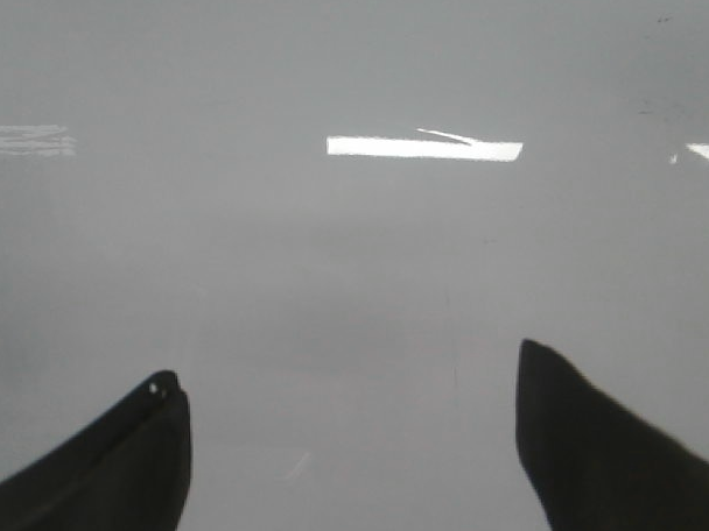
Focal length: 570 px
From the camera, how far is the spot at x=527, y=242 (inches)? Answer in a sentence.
The spot at x=527, y=242 lies at roughly 15.6 inches from the camera.
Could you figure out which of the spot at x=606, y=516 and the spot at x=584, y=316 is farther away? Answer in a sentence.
Of the spot at x=606, y=516 and the spot at x=584, y=316, the one with the larger depth is the spot at x=584, y=316.
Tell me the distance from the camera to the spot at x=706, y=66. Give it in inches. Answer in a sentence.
The camera sees the spot at x=706, y=66 at a depth of 14.8 inches.
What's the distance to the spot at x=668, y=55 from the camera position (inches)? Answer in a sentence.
The camera is separated from the spot at x=668, y=55 by 14.8 inches.
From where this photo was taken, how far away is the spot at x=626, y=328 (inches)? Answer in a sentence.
The distance between the lens and the spot at x=626, y=328 is 16.0 inches.
